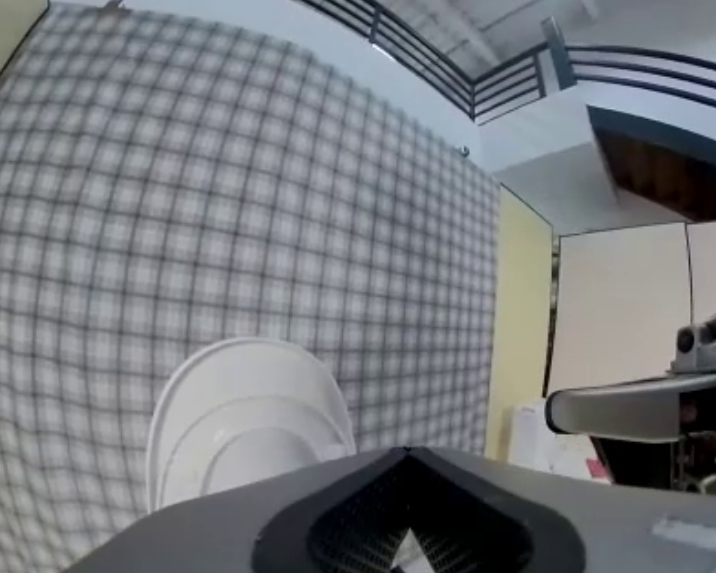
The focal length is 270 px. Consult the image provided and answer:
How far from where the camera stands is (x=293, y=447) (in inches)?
17.52

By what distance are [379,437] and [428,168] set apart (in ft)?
3.112

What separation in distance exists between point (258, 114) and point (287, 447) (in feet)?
2.495

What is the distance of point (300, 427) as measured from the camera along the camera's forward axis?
0.414 meters

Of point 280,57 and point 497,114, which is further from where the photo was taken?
point 497,114

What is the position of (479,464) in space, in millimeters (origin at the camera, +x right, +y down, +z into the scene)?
(42, 64, 81)

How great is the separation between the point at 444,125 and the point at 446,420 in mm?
2278

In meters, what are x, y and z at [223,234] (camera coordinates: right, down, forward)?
(-0.302, -0.118, 0.596)

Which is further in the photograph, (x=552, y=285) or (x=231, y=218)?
(x=552, y=285)

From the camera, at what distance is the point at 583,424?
0.350 ft

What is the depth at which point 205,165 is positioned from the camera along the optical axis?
0.582 metres

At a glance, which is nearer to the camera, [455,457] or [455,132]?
[455,457]

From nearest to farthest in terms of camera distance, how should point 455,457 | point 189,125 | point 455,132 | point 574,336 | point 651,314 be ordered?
1. point 455,457
2. point 189,125
3. point 651,314
4. point 574,336
5. point 455,132

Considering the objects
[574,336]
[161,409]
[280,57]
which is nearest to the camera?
[161,409]

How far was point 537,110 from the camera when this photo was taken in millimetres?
1873

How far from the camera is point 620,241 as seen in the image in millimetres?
1296

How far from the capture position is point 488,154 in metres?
2.245

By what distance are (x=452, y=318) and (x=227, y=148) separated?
2.933ft

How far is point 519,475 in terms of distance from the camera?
0.224ft

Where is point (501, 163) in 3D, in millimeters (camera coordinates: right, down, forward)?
(1227, -1105, 2119)

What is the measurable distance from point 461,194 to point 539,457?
1247 millimetres

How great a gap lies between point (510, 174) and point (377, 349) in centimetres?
219.9

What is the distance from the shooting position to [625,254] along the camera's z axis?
125.4 centimetres
